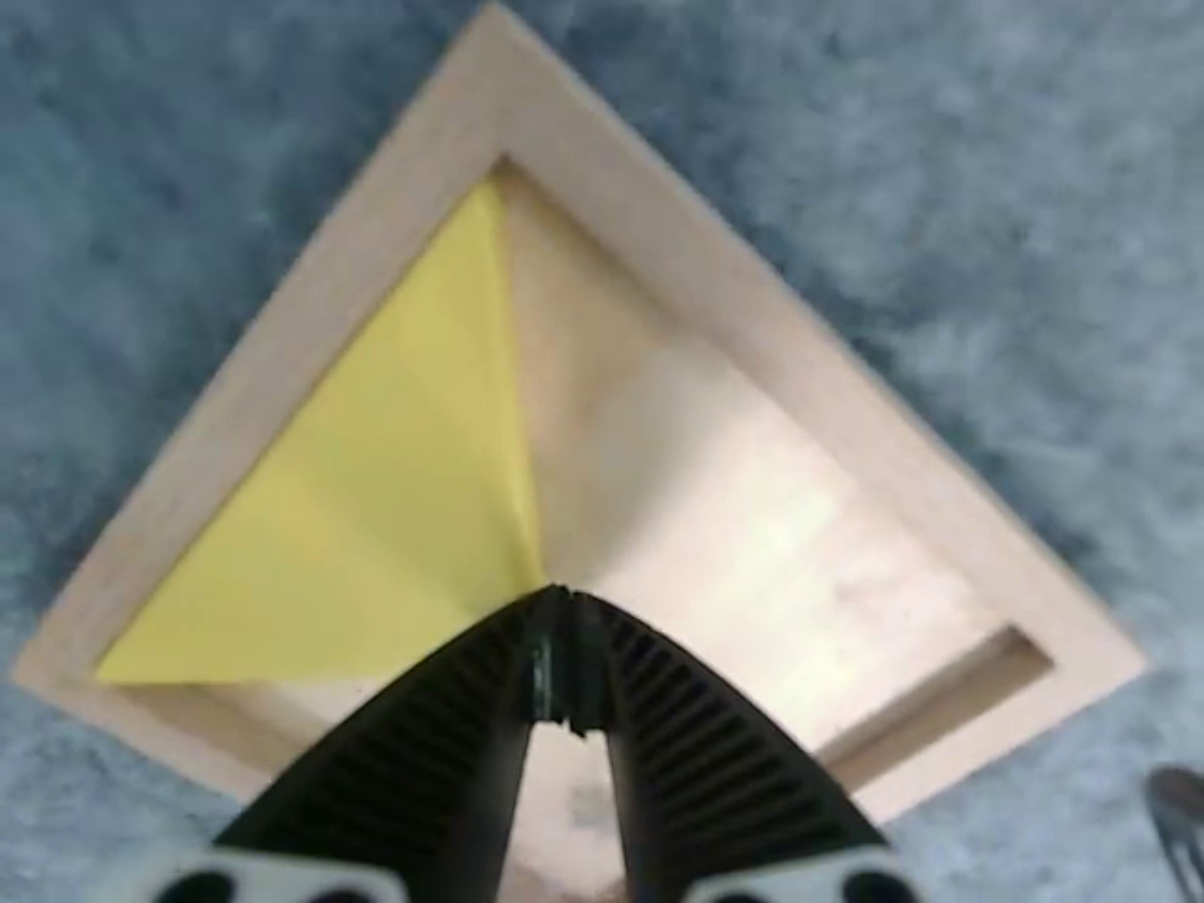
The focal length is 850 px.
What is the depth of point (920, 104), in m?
0.09
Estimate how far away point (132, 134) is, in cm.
9.8
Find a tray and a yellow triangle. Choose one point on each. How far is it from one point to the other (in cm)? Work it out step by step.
Tray: pixel (753, 320), depth ≈ 9.7 cm
Yellow triangle: pixel (356, 535), depth ≈ 11.3 cm
Gap across the image ≈ 5.7 cm
Depth gap = 11.3 − 9.7 = 1.6 cm
Distance = √(gap across the image² + depth gap²) = √(5.7² + 1.6²) = 5.9 cm
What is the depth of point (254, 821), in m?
0.08
